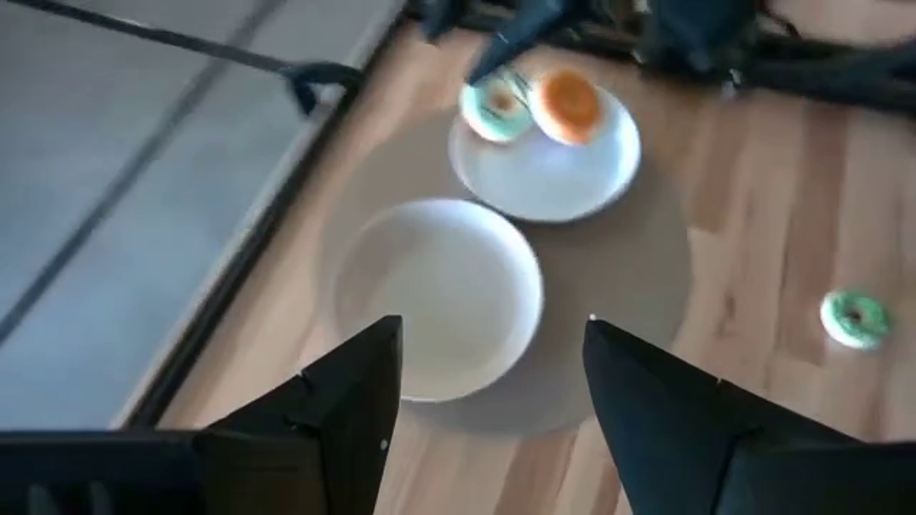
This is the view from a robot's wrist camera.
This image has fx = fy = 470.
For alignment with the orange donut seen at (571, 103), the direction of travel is right.
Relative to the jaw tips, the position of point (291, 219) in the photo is higher.
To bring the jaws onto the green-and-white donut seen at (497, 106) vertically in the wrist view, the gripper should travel 42 mm up.
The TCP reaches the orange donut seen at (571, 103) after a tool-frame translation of 104 mm right, 46 mm up and 417 mm forward.
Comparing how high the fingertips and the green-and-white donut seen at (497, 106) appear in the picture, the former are lower.
